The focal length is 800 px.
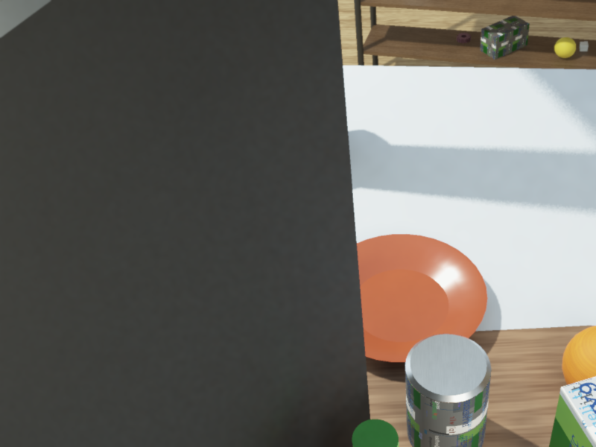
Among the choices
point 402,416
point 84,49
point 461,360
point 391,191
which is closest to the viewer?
point 84,49

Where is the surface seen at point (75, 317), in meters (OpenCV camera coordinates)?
(-0.078, 0.033, 0.282)

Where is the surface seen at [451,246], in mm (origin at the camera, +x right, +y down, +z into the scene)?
(177, 26, 923)

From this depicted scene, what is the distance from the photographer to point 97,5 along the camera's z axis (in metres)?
0.253

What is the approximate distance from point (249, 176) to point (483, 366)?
1.303ft

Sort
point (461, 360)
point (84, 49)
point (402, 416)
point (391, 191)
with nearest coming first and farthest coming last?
point (84, 49) < point (461, 360) < point (402, 416) < point (391, 191)

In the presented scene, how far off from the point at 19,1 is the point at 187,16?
0.074 m

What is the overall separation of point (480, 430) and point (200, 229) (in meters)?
0.473

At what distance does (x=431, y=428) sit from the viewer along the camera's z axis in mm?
710

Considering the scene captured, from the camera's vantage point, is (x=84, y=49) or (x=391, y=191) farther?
(x=391, y=191)

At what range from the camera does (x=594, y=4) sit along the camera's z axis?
2.119 m

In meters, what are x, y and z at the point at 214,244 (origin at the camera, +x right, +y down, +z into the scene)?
(-0.038, 0.010, 0.358)

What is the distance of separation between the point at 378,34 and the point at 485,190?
1507mm

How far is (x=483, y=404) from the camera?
699 millimetres

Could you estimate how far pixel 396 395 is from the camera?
810 mm

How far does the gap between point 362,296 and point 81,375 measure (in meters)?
0.632

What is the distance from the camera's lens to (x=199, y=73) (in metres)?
0.314

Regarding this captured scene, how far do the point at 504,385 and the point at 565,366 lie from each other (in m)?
0.068

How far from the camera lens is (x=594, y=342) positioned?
2.444ft

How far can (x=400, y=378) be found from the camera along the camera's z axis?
2.707 feet

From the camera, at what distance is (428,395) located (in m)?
0.681
